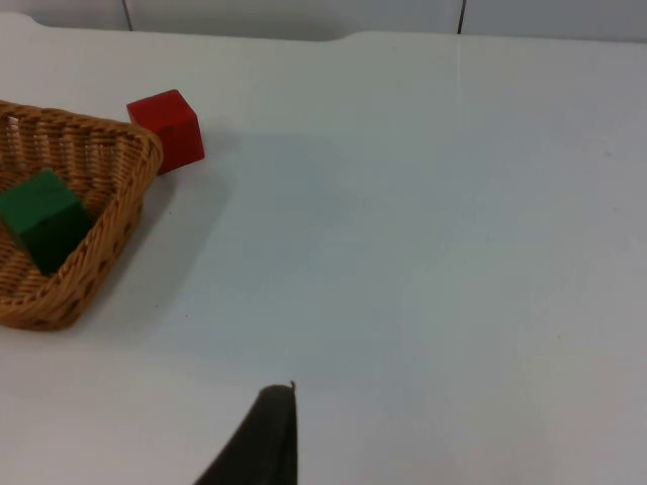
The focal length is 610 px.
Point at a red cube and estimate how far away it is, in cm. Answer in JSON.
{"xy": [165, 113], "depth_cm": 54.8}
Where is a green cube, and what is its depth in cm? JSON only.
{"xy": [45, 219], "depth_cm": 44.9}
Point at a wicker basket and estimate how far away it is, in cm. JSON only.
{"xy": [106, 161], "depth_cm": 52.8}
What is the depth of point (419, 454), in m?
0.398
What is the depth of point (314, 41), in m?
0.716
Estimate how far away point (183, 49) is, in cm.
70.7
